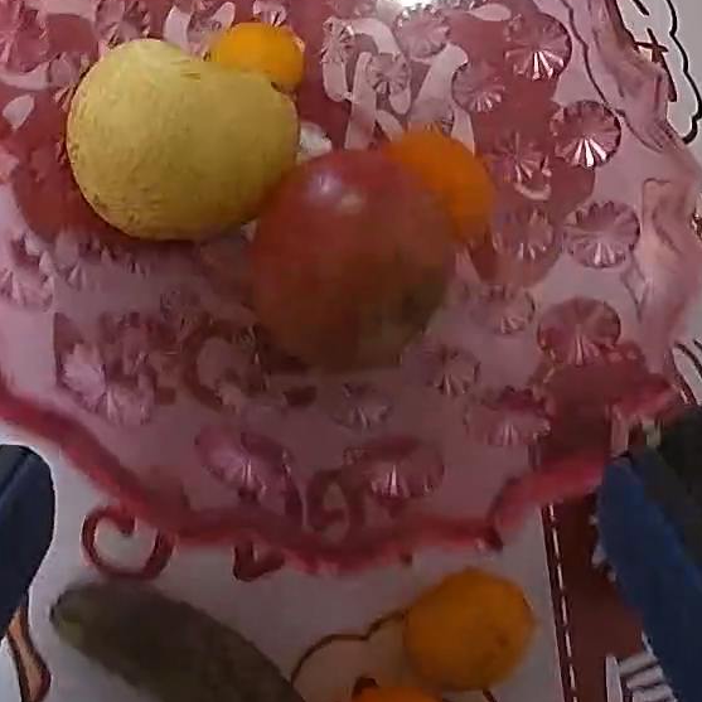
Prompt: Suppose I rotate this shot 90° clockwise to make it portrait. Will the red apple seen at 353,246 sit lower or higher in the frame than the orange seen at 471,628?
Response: higher

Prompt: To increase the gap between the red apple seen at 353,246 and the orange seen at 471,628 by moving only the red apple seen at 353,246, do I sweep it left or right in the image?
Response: left

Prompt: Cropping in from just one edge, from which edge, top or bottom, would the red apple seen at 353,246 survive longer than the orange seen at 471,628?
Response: bottom

